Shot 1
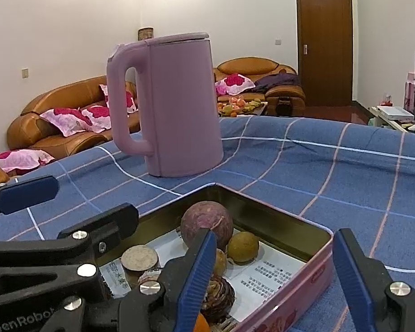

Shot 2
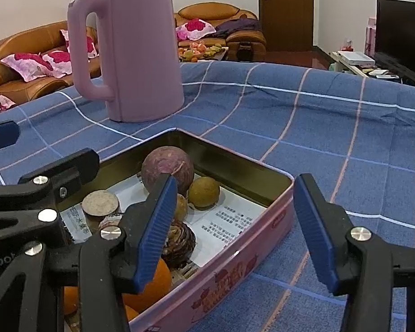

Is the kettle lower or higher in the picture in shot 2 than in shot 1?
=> Higher.
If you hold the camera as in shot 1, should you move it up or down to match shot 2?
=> Down.
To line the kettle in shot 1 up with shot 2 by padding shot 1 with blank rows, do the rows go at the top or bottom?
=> Bottom.
